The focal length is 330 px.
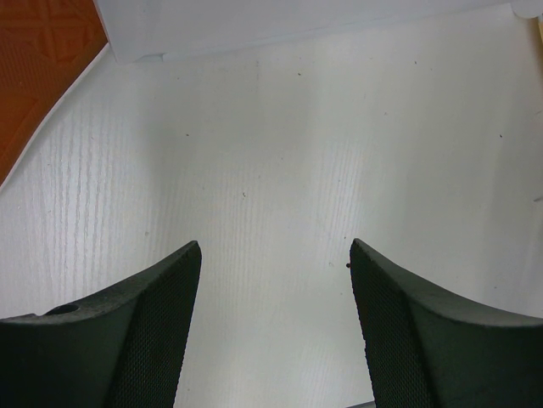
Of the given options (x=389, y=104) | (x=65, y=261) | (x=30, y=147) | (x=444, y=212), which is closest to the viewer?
(x=30, y=147)

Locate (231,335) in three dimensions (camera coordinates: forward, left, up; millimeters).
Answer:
(316, 43, -124)

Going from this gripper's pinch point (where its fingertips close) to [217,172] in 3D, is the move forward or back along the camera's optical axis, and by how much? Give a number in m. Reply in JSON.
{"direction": "forward", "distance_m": 0.123}

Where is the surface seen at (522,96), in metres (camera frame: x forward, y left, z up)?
(0.386, -0.289, 0.128)

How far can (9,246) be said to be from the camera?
230 millimetres

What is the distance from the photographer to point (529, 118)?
0.400m

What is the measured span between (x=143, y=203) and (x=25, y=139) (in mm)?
86

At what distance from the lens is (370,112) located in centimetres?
31.4

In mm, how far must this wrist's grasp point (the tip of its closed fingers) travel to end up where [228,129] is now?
147

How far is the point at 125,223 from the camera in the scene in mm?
255

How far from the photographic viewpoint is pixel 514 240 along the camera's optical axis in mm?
450

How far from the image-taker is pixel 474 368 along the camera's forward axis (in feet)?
0.188

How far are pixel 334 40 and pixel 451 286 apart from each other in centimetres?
33.1

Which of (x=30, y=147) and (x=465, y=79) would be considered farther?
(x=465, y=79)

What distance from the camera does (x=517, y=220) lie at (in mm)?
441

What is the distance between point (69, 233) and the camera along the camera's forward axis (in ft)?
0.795

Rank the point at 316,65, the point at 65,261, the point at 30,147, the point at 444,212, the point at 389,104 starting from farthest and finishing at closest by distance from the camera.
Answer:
1. the point at 444,212
2. the point at 389,104
3. the point at 316,65
4. the point at 65,261
5. the point at 30,147

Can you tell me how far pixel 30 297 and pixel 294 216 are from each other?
0.217 m

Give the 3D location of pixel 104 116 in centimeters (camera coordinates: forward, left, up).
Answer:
(23.3, 12.1, 6.2)

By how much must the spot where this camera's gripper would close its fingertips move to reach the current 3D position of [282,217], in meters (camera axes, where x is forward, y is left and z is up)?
(0.156, -0.008, 0.008)

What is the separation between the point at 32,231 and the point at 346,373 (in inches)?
13.75

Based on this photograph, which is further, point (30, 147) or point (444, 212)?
point (444, 212)

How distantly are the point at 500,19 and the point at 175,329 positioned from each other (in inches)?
16.83

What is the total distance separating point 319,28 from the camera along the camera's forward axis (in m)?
0.275

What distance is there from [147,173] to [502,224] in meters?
0.437

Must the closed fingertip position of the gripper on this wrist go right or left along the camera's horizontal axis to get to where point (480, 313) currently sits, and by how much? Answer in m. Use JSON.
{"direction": "right", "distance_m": 0.044}

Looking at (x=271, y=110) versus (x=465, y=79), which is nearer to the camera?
(x=271, y=110)
